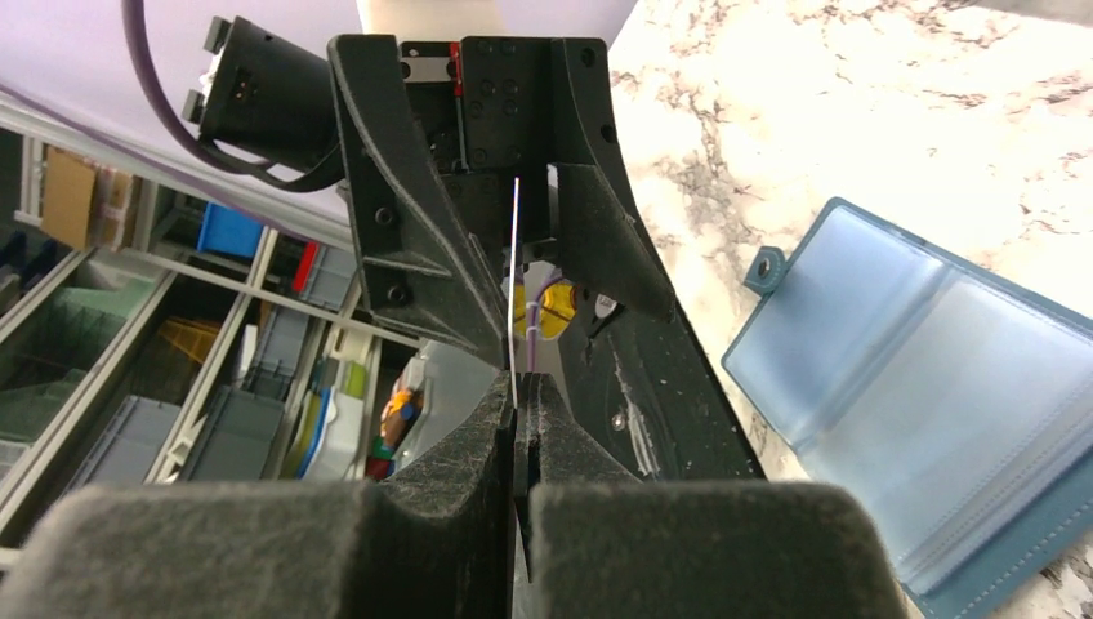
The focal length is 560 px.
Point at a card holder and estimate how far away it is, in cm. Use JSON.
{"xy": [913, 368], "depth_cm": 20.7}
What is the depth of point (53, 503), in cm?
160.8
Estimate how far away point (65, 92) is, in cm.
61.0
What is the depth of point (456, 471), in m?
0.081
